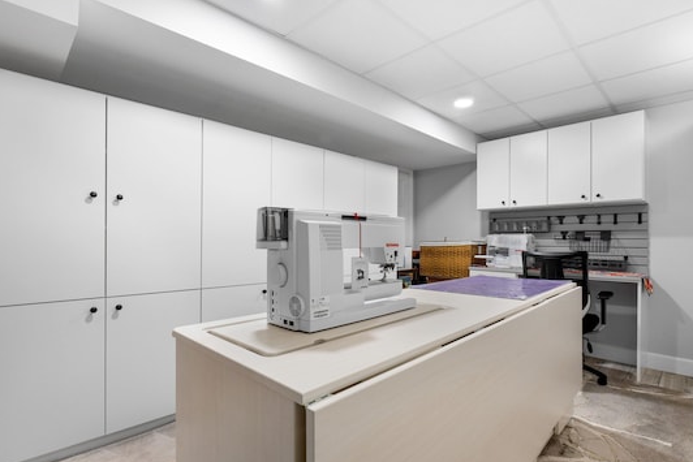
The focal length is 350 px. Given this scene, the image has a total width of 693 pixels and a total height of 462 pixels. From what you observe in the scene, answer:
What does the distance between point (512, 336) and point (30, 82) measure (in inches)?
104

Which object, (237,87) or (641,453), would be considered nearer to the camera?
(641,453)

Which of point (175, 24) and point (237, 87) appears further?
point (237, 87)

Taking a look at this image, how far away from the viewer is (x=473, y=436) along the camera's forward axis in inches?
41.9

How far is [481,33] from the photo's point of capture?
7.36ft

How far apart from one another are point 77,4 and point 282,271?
5.24 ft

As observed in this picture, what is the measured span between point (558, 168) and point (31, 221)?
4123 mm

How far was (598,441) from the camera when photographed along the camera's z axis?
1951mm

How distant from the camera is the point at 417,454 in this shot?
2.85 feet

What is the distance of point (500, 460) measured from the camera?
121 centimetres

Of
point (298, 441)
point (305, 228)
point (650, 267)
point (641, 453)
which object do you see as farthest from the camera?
point (650, 267)

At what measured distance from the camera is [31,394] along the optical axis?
1944mm

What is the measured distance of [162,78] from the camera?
8.25 ft

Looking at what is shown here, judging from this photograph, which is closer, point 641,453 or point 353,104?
point 641,453

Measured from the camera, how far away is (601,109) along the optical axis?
3.31m

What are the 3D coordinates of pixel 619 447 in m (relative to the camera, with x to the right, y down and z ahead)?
(1.59, 1.26, 1.90)

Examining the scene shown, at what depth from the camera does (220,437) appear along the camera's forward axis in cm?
95

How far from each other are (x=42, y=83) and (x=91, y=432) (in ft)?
6.36

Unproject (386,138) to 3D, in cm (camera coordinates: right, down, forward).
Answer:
(43, -96, 369)

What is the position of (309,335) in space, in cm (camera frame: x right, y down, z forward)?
(-11, 32, 110)

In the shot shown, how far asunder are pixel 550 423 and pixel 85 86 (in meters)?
3.62

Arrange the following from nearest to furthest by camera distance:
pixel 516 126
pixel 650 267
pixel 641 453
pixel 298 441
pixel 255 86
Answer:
pixel 298 441 → pixel 641 453 → pixel 255 86 → pixel 650 267 → pixel 516 126

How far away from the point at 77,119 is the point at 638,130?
4207 millimetres
